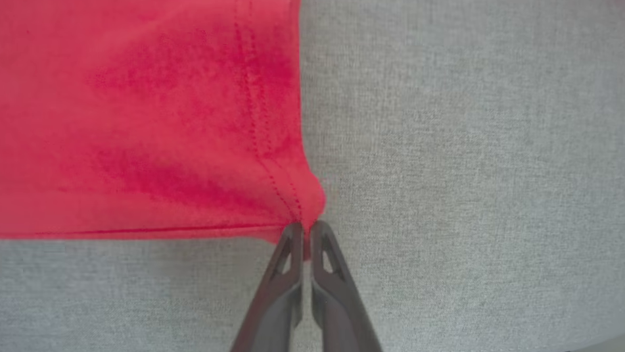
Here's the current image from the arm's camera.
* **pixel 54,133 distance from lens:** 5.2 in
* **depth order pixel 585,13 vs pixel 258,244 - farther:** pixel 585,13
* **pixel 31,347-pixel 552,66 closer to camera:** pixel 31,347
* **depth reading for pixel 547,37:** 6.8 in
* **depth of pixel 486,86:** 6.5 in
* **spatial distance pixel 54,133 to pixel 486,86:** 7.8 in
